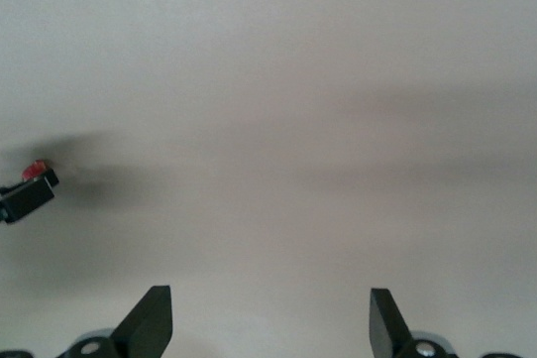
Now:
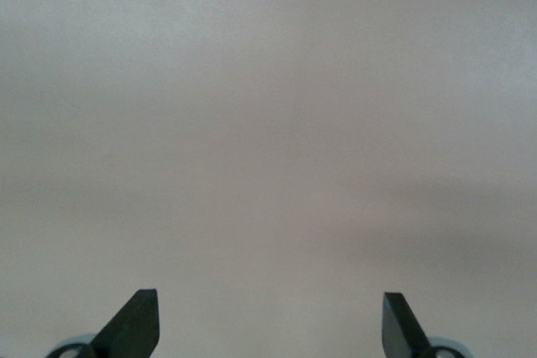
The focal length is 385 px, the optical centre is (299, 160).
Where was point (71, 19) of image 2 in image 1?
[148, 26]
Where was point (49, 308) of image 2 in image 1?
[183, 343]
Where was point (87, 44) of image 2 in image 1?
[172, 52]
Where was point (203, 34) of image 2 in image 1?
[311, 12]
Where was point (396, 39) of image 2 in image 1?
out of view
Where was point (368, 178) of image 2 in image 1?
[533, 151]
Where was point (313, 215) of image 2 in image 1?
[468, 205]
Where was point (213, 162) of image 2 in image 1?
[342, 164]
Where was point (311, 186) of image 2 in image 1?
[463, 173]
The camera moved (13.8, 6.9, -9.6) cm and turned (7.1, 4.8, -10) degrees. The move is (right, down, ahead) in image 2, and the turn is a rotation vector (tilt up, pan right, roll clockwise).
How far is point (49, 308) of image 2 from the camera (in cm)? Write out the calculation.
In image 1: (183, 343)
Lens distortion: small
With the camera's turn undone = (183, 343) rotated by (-7.1, -4.8, 10) degrees = (99, 384)
Parallax in y = 384 - 308 = 76 px
Pixels from centre = 384 - 160 = 224 px
Depth = (focal length × move down - pixels from centre × move ahead) / parallax = (385 × 6.9 - 224 × (-9.6)) / 76 = (2656.5 - (-2150.4)) / 76 = 4806.9 / 76 = 63.2 cm
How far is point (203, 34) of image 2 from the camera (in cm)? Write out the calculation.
In image 1: (311, 12)
Lens distortion: small
With the camera's turn undone = (311, 12) rotated by (-7.1, -4.8, 10) degrees = (299, 66)
Parallax in x = 299 - 203 = 96 px
Pixels from centre = 299 - 299 = 0 px
Depth = (focal length × move right - pixels from centre × move ahead) / parallax = (385 × 13.8 - 0 × (-9.6)) / 96 = (5313 - 0) / 96 = 5313 / 96 = 55.3 cm
